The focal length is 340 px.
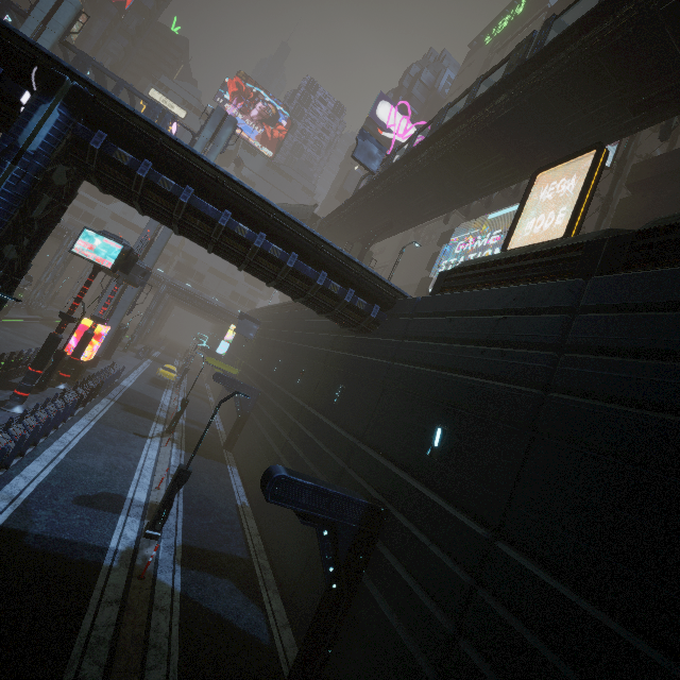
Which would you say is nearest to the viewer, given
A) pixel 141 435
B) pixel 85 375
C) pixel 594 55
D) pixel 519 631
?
pixel 519 631

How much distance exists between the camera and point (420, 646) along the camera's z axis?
6.96m

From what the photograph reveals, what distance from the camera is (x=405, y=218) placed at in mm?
29359

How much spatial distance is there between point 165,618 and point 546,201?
1916 centimetres

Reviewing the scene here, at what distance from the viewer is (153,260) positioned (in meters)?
31.3

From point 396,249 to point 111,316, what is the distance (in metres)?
40.4

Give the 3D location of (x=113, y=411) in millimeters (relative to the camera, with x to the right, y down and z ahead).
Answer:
(-14647, 4631, 21953)

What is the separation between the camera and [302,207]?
1517 inches

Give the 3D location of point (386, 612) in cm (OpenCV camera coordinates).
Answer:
(109, 643, 802)

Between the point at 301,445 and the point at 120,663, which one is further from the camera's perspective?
the point at 301,445

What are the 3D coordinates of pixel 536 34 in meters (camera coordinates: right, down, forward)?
(9.68, -15.09, 16.80)

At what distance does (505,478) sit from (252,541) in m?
11.7

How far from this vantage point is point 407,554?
8234 mm

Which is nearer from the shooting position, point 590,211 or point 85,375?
point 85,375

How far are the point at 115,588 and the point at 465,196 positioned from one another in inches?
1044

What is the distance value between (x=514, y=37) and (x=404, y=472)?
75.1m

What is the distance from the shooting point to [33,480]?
11.8 m

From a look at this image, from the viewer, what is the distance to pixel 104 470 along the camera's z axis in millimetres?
14617

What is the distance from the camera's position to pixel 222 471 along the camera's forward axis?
20.7 m

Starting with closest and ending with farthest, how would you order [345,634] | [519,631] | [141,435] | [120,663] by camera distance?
1. [519,631]
2. [120,663]
3. [345,634]
4. [141,435]

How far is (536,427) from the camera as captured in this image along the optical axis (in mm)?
7312

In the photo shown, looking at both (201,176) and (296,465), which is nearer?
(201,176)

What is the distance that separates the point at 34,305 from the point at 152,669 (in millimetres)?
54539
